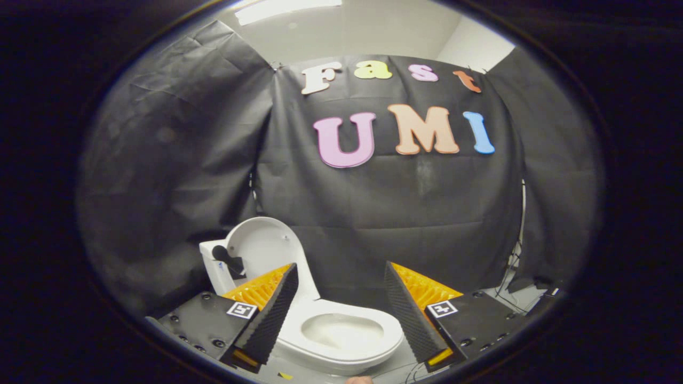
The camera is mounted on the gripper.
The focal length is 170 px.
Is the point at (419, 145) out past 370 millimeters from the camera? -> yes
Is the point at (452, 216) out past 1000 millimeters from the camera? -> no
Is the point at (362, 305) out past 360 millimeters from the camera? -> yes
